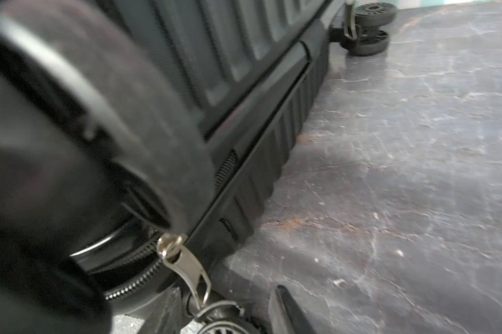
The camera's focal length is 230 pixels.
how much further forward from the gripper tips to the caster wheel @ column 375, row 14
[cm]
28.6
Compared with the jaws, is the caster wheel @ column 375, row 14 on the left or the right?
right
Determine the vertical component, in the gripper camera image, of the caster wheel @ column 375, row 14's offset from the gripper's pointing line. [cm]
12.5 up
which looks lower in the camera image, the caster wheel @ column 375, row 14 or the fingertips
the fingertips
